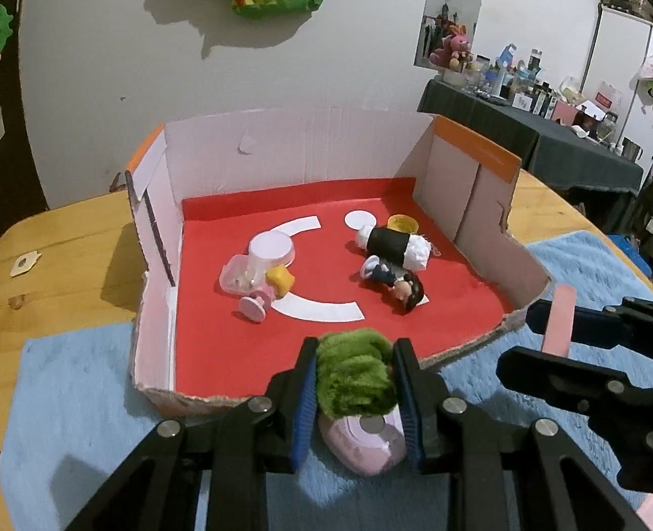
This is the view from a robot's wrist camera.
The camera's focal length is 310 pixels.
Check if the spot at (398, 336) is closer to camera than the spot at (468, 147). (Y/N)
Y
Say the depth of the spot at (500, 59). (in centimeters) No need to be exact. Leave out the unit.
111
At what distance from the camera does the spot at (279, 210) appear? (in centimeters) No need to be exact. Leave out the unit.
32
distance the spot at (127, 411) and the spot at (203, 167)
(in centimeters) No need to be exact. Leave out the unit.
22
